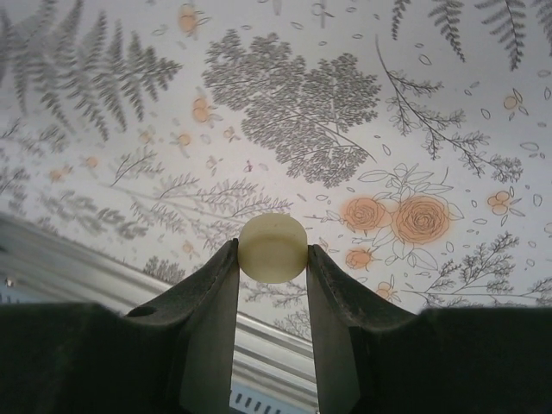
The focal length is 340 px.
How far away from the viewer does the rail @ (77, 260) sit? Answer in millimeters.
330 mm
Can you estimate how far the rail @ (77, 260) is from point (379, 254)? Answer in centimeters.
28.5 cm
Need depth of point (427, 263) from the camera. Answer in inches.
10.2 in
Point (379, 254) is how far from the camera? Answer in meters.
0.265 m
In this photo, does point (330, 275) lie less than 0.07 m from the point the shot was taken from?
no
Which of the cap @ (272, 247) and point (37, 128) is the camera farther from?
point (37, 128)
